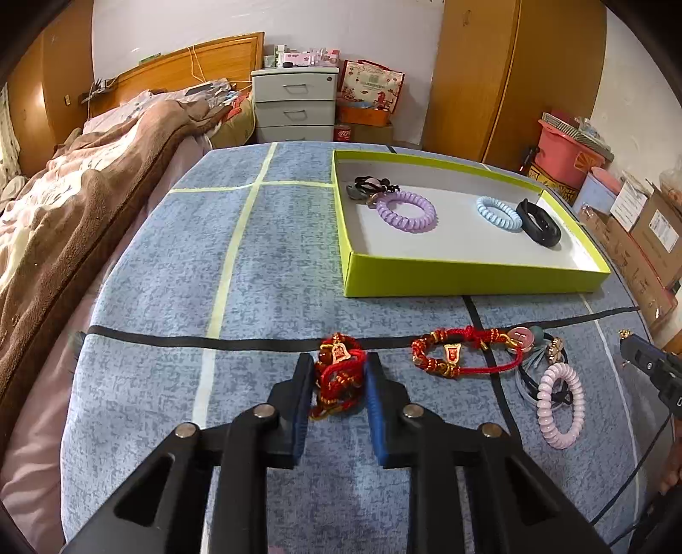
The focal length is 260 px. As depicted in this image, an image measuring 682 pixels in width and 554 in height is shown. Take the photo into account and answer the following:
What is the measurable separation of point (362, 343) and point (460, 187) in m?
0.218

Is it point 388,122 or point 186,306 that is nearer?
point 186,306

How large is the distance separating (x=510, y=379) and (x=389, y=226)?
0.140 m

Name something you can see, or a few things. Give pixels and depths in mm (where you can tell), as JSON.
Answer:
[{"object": "light blue coil tie", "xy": [499, 213]}, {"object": "pink coil tie", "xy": [558, 405]}, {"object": "bed", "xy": [85, 179]}, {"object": "dark hair tie", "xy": [371, 188]}, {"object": "blue cloth-covered table", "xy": [264, 278], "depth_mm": 156}, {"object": "purple coil tie", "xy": [405, 211]}]

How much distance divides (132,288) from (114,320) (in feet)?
0.092

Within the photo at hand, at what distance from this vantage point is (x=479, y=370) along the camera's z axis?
121mm

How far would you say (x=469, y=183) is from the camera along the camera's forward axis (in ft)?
0.796

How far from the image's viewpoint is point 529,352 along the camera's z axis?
0.126 metres

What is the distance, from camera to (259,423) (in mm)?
70

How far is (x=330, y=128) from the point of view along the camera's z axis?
1.086 meters

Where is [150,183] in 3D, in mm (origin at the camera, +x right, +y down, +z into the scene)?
(-387, -229, 408)

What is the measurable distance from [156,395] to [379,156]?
25.5 cm

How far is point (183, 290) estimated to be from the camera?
0.473ft

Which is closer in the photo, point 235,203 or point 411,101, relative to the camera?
point 235,203

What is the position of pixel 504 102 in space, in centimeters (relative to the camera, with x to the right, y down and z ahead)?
(63.7, -72.5, 63.9)

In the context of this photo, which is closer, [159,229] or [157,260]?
[157,260]

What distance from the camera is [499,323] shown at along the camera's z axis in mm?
146

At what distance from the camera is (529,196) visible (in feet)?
0.819
